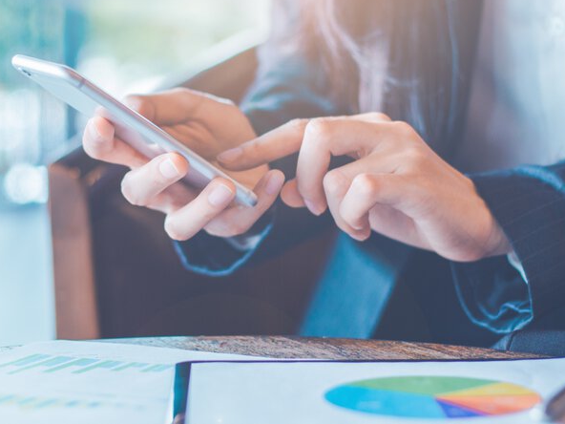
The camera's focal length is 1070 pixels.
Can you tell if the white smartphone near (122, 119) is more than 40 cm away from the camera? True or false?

True.

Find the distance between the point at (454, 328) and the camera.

76.5 cm.

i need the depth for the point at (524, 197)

62.6 cm.

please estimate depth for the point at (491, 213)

62.8 cm.

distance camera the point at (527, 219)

61.8 cm.

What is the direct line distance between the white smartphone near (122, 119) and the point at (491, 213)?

22.7 cm.

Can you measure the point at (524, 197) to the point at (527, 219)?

1.5 cm.

